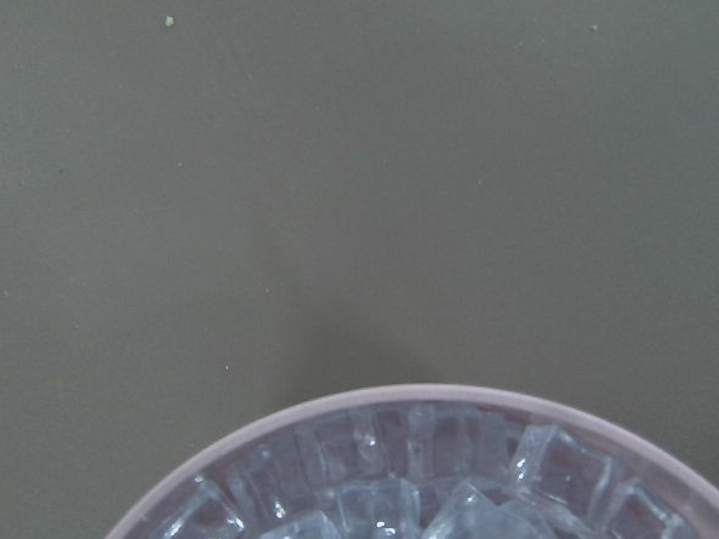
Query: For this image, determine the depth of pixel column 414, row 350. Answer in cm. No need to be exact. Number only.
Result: 23
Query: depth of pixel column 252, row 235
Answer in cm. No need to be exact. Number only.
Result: 23
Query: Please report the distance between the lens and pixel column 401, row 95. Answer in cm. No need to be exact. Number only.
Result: 23
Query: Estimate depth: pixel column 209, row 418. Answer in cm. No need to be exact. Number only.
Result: 23
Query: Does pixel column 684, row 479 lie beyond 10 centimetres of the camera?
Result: Yes.
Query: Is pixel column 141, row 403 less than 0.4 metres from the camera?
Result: Yes.
